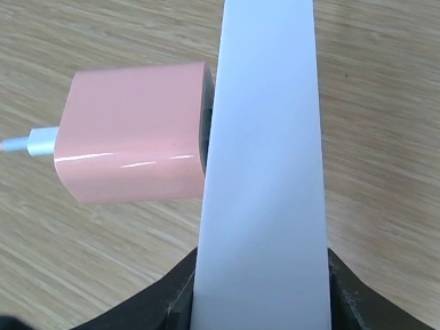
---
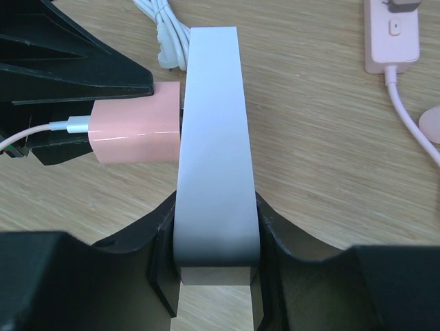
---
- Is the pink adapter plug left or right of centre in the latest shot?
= left
